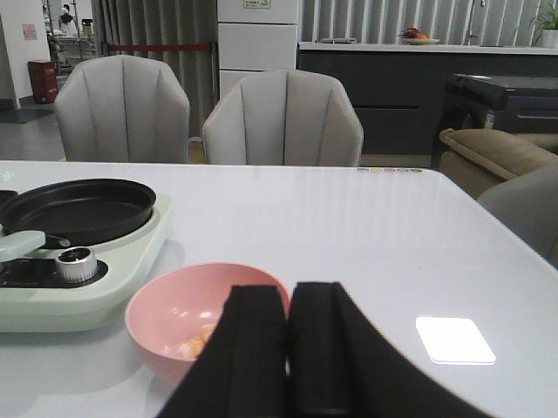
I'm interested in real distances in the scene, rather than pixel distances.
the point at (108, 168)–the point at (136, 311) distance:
59 cm
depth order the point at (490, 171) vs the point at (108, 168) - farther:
the point at (490, 171)
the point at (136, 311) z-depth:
35 cm
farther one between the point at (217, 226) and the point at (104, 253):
the point at (217, 226)
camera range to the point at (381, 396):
7 cm
